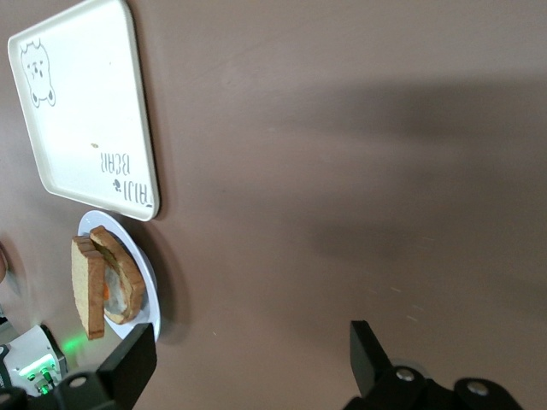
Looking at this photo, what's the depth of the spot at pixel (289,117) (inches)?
~10.6 inches
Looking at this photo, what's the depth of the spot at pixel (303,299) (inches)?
~12.3 inches
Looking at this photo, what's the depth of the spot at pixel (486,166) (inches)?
~7.7 inches
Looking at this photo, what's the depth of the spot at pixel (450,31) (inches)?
~7.4 inches
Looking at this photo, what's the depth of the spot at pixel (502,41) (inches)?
~6.9 inches
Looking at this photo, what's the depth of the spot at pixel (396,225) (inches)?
~9.4 inches
